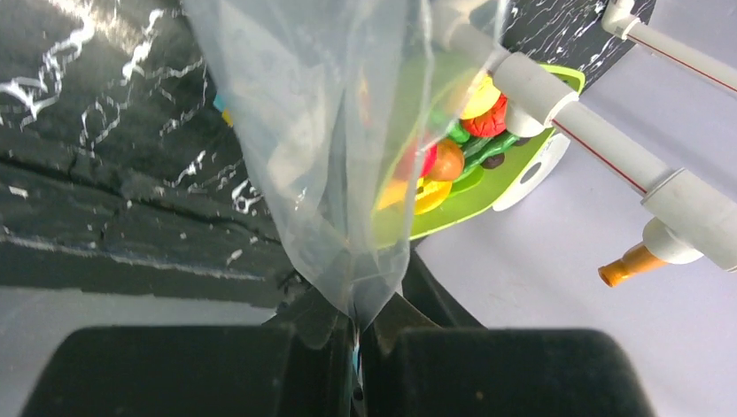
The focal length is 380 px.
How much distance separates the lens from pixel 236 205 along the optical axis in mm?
423

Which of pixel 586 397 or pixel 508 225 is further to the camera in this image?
pixel 508 225

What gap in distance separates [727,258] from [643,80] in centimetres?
74.8

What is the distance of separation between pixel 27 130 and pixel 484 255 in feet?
2.592

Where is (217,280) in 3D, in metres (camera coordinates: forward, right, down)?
(0.500, -0.199, 0.095)

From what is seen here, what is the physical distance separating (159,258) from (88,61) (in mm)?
228

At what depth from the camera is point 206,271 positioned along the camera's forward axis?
0.474 m

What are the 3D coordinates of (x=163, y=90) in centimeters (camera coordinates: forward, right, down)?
(28.6, -15.6, -9.0)

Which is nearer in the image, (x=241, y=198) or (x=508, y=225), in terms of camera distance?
(x=241, y=198)

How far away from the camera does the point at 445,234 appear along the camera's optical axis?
35.38 inches

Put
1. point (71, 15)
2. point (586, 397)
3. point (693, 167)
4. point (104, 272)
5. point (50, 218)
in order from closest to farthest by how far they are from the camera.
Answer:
point (586, 397) < point (71, 15) < point (50, 218) < point (104, 272) < point (693, 167)

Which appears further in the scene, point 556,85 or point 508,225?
point 508,225

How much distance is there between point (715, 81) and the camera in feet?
1.730

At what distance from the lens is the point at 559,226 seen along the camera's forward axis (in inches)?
31.77

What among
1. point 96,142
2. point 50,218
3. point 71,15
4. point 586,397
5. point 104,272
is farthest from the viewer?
point 104,272

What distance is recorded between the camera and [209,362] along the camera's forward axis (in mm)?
31

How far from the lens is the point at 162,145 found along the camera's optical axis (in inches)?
12.49

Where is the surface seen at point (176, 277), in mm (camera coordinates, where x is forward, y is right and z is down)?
(446, -227, 82)

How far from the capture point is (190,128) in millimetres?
322

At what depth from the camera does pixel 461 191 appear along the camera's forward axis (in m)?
0.679

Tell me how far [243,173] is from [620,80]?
2.751ft

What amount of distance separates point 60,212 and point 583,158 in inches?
34.84

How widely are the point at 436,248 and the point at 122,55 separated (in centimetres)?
75.0
